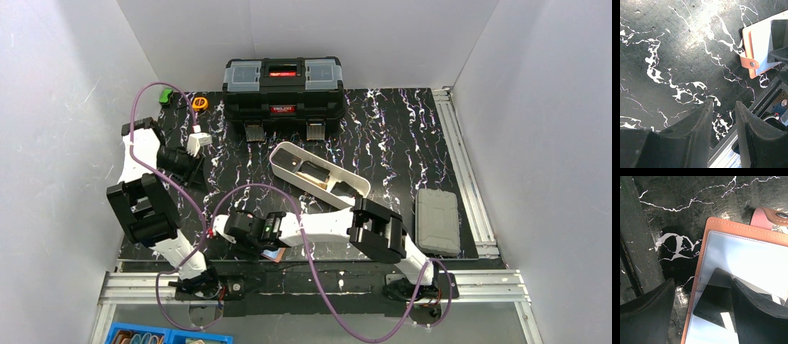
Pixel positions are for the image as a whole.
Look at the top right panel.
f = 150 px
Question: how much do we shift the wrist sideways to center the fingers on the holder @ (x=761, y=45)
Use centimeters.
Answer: 7.4 centimeters right

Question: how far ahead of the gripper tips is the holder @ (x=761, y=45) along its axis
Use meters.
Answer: about 0.168 meters

